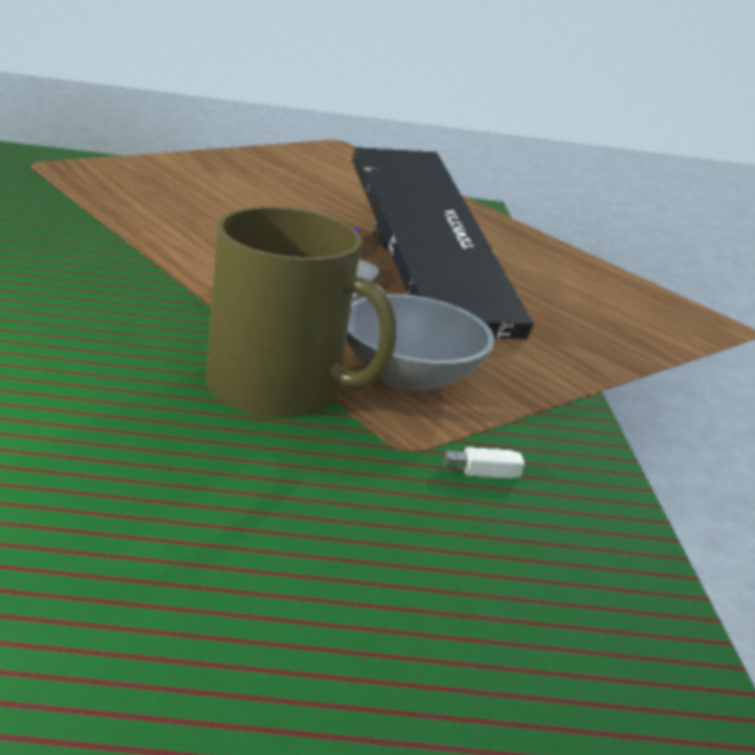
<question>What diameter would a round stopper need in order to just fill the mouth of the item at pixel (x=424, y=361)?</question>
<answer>9 centimeters</answer>
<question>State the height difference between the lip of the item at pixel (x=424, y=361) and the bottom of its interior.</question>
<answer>4 centimeters</answer>
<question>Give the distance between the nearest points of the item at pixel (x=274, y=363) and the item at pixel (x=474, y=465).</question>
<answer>6 centimeters</answer>
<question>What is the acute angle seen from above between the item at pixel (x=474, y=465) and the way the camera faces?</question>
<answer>78°</answer>
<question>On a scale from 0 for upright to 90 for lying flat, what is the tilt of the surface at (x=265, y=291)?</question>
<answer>0°</answer>
